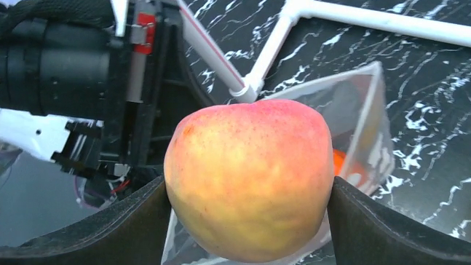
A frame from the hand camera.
Checking: how far is the peach from my camera right now? Report lengths in centimetres.
approx. 11.2cm
Confirm or deny: the peach is wider than 16cm.
no
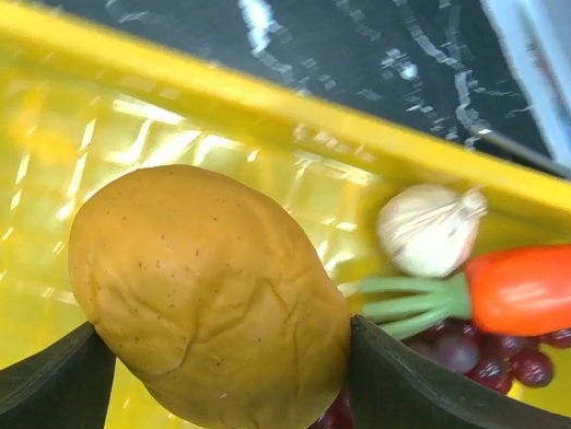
Checking: how far is the garlic bulb from my camera right now? Report lengths in centimetres.
approx. 22.4cm
Confirm or deny: the wrinkled orange-yellow fruit is wider than 7cm.
no
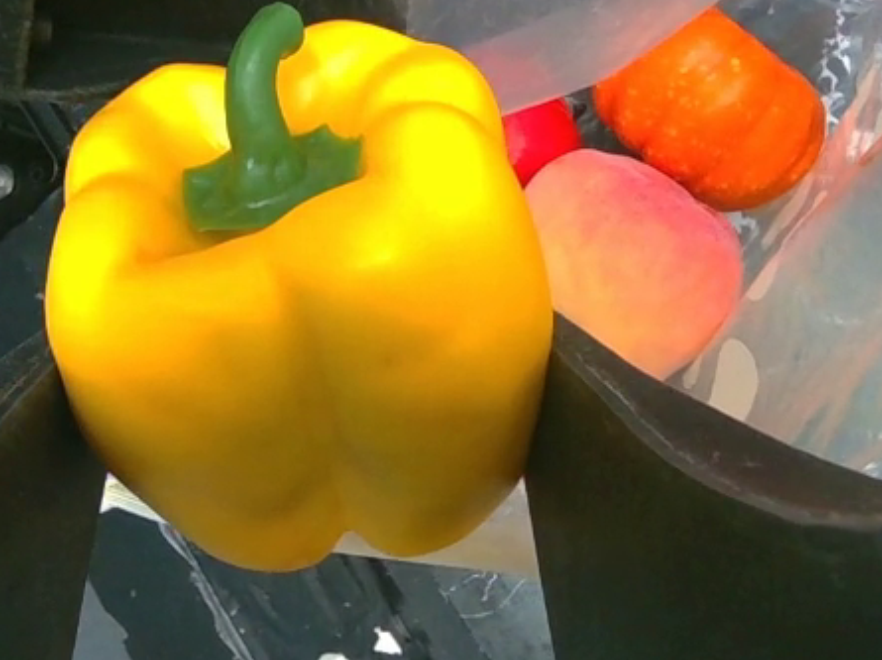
Checking: how far is the yellow bell pepper from my camera right now? Report lengths in centimetres.
approx. 10.0cm
Confirm or deny: the yellow bell pepper is wider than 3.9cm.
yes
